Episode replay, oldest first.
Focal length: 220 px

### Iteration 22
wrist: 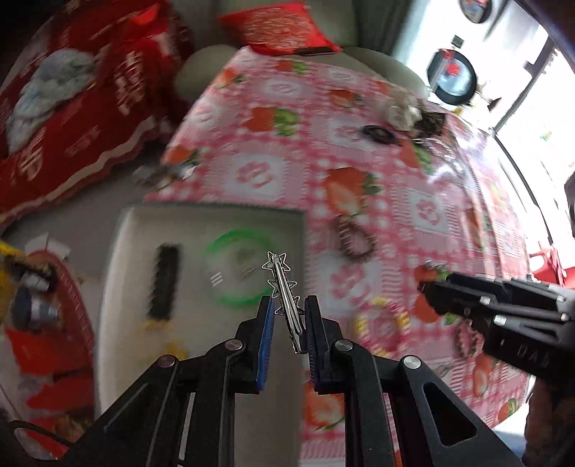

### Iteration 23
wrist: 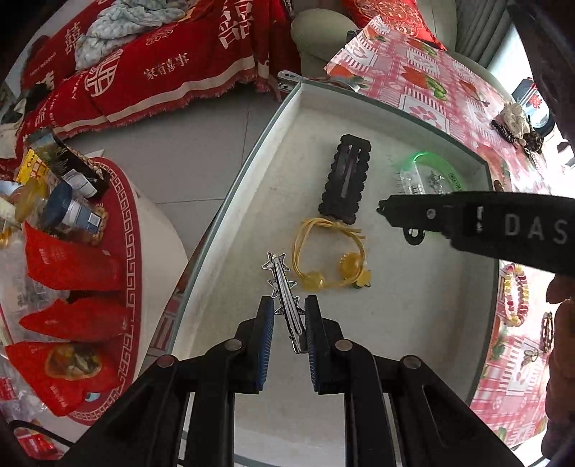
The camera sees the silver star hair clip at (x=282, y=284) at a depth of 13.0cm.
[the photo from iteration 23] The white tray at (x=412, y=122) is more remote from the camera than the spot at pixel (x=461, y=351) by 3.7cm.
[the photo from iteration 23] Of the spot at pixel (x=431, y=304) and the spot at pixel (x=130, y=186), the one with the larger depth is the spot at pixel (x=130, y=186).
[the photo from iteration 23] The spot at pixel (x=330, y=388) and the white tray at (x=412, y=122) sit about 21.7cm from each other.
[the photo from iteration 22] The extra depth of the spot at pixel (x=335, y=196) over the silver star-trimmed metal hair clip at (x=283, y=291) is 14.1cm.
